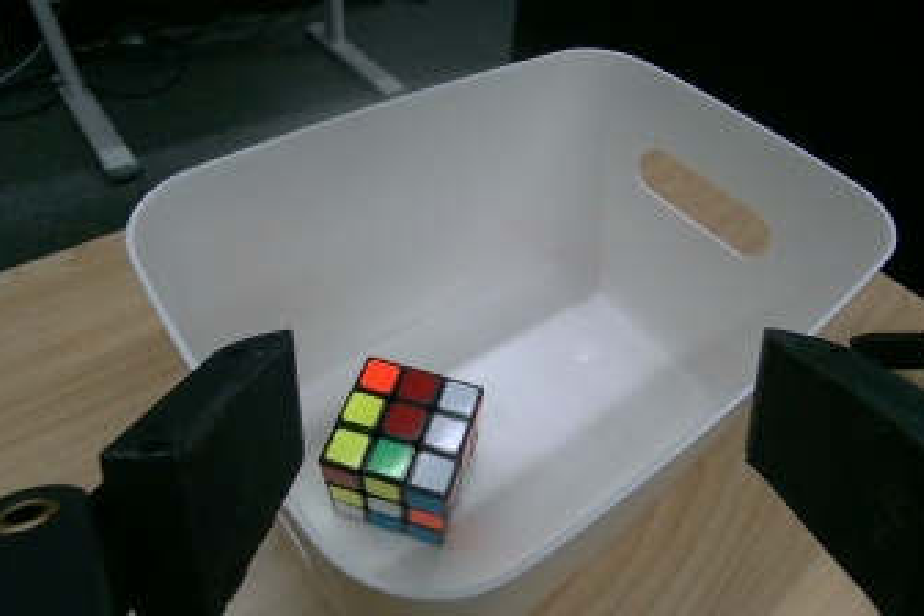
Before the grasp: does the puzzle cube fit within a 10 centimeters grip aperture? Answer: yep
